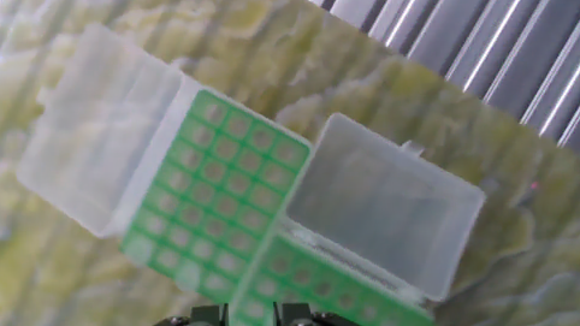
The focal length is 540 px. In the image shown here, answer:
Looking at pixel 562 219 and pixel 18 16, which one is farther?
pixel 562 219

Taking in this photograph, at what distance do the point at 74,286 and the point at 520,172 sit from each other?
0.420 meters

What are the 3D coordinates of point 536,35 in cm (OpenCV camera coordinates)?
(21.7, -11.3, 49.6)

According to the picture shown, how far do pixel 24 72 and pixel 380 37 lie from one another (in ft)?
1.043

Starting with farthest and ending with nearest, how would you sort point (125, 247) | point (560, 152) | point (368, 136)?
point (560, 152) → point (368, 136) → point (125, 247)

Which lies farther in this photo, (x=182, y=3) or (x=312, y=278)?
(x=182, y=3)

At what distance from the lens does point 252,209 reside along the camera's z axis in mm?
359

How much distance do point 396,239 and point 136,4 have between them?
1.029 ft

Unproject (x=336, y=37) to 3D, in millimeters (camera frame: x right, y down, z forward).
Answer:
(41, -111, 483)

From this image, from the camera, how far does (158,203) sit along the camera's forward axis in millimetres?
354

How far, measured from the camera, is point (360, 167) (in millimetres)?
495

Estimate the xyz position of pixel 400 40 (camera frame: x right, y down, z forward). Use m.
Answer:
(0.097, -0.109, 0.489)

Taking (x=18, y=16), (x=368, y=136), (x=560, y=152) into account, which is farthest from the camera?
(x=560, y=152)

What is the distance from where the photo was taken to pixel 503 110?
0.500 metres

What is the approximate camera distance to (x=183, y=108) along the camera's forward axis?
35.6 centimetres

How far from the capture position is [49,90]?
475 mm

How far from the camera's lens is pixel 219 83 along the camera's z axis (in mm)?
482

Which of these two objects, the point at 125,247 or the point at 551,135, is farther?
the point at 551,135

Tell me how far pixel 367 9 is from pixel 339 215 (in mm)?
186

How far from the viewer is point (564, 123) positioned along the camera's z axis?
50.4 centimetres

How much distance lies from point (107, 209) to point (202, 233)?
6.53 inches

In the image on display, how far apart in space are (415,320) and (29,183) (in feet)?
1.148

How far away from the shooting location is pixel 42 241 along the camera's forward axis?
1.604ft
